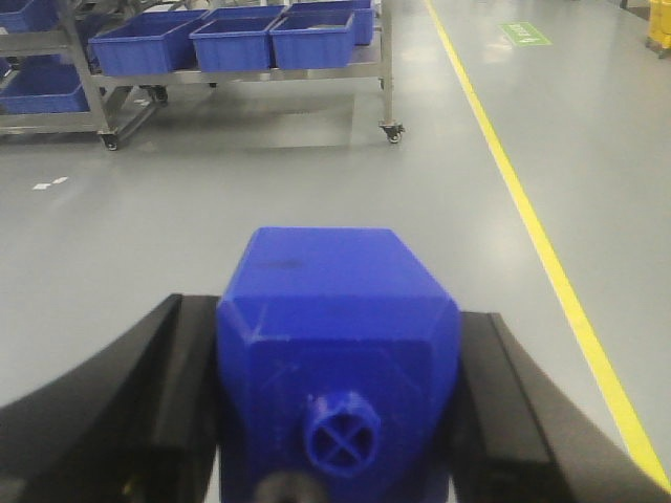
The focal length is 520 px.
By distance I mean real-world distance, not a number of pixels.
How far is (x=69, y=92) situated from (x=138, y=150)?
0.470 metres

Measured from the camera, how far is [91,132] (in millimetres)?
2877

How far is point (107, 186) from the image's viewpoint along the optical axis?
2.343 m

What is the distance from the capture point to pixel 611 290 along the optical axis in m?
1.555

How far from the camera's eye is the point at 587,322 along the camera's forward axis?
146.3cm

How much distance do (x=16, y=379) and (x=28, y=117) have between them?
1.708 m

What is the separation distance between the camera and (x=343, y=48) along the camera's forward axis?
2.257 meters

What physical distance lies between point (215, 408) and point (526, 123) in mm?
2750

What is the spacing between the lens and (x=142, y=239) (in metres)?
1.964

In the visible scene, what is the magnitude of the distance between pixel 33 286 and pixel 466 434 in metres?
1.970

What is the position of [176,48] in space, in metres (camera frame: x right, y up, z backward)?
(-0.682, 0.840, -2.437)

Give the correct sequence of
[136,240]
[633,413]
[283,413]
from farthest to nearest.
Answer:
1. [136,240]
2. [633,413]
3. [283,413]

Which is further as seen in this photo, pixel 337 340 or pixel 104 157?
pixel 104 157

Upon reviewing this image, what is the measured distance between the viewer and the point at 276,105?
3.047 meters

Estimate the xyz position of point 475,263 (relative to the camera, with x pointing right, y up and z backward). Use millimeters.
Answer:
(504, -117, -1706)

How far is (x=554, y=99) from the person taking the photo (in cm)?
281.5

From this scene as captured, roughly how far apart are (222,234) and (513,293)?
1.042m

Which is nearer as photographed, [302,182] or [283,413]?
[283,413]

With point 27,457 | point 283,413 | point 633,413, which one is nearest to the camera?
point 27,457

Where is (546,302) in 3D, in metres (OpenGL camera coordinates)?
(0.661, -0.219, -1.532)

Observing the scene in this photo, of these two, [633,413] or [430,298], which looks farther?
[633,413]

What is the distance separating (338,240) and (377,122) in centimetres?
270.0

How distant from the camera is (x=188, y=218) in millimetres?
2068
